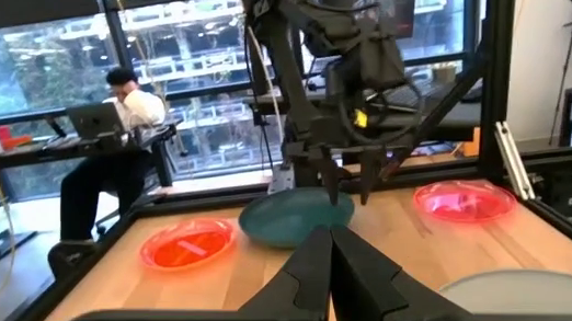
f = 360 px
> Would you say point (x=93, y=164) sits under 4 m away from the camera? True or false?
True.
> What is the distance between the camera and point (x=189, y=148)? Round it.
3.5 m.
> Does point (x=530, y=296) appear closer to the camera than point (x=93, y=205) in this picture? True or false?
True.
> What's the depth to point (x=148, y=72)? Round it.
3.3 m.
> Checking: how far is point (x=362, y=146) from my camera right now? Round it.
0.5 m.
> depth of point (x=282, y=252)
Round it.
0.5 m.
